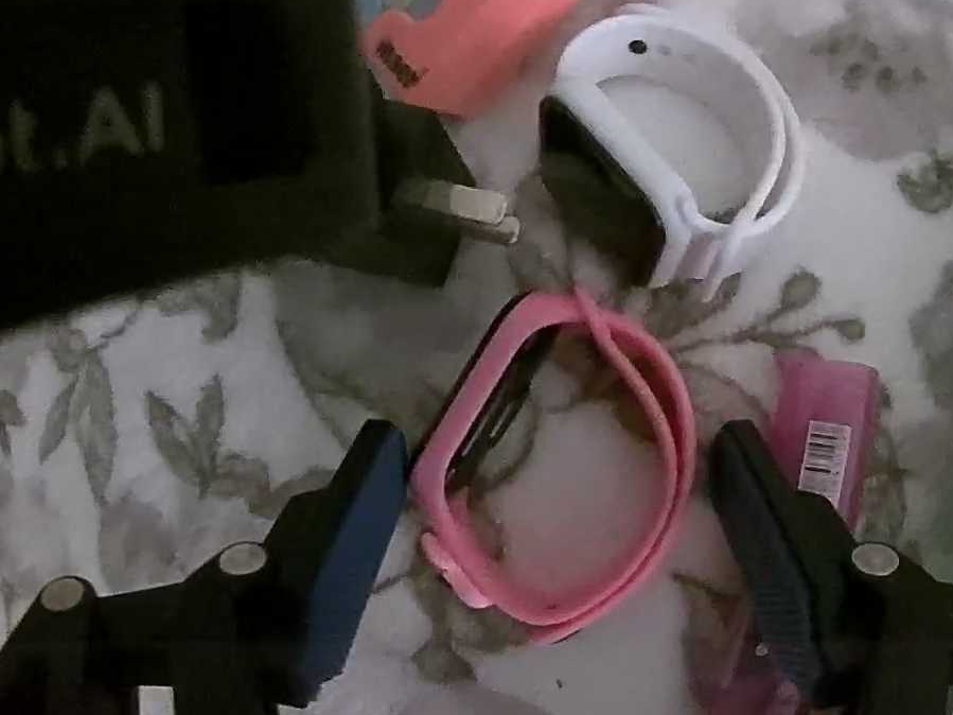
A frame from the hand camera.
> If the pink stapler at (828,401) and the white watch at (616,190) swapped places, which way would the white watch at (616,190) have to move across the image, left or right?
right
> Turned a quarter turn counterclockwise, would the pink watch at (492,386) sit above the pink stapler in the picture?
no
